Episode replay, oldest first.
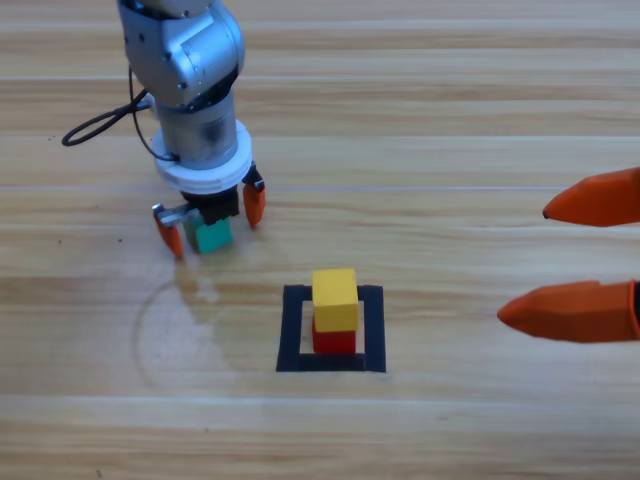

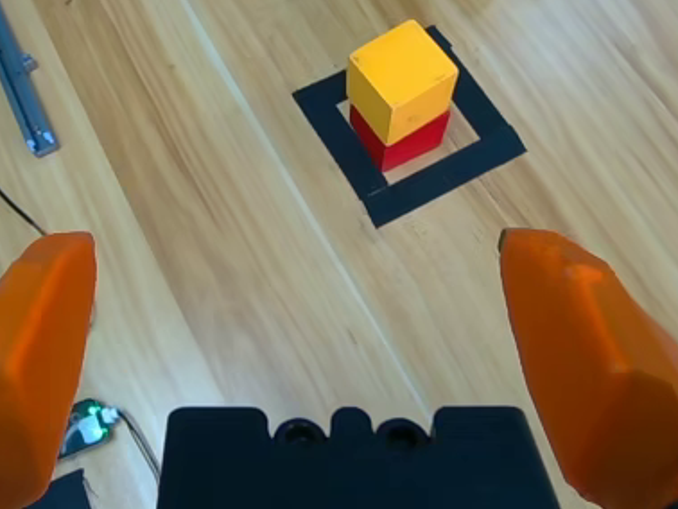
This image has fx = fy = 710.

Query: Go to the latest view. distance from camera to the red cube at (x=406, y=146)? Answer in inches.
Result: 15.6
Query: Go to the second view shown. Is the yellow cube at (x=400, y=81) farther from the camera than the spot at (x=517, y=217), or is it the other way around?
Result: spot at (x=517, y=217)
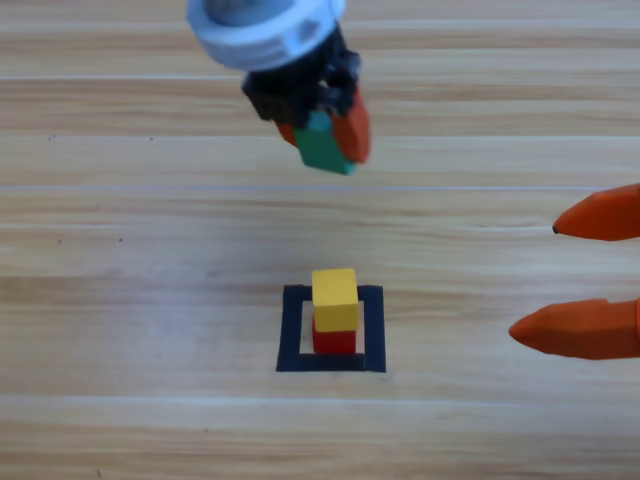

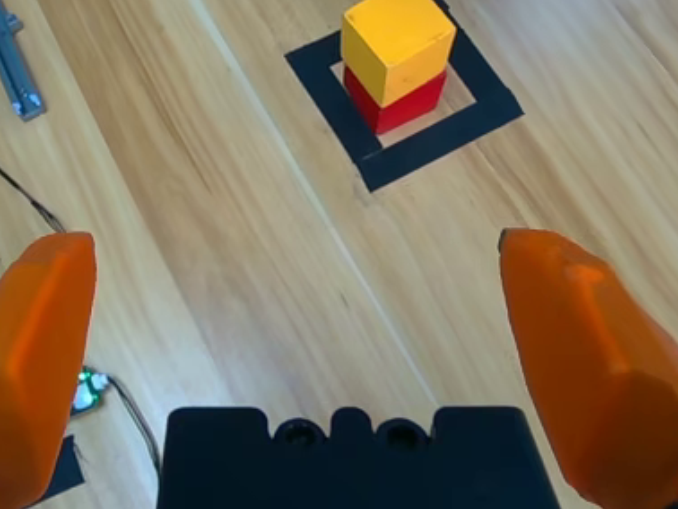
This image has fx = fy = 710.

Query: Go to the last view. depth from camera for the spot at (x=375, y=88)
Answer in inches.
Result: 14.1
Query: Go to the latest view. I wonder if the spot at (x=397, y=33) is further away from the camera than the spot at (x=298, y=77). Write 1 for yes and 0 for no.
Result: 0
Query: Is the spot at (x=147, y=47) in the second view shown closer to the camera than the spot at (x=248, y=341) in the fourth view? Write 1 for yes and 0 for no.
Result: 0
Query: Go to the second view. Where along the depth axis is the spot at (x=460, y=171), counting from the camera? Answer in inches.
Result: 16.5
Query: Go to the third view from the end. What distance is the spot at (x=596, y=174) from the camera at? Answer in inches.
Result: 16.5
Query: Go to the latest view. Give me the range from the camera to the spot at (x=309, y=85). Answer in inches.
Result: 16.3
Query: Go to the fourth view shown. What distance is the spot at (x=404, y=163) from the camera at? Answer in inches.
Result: 15.9
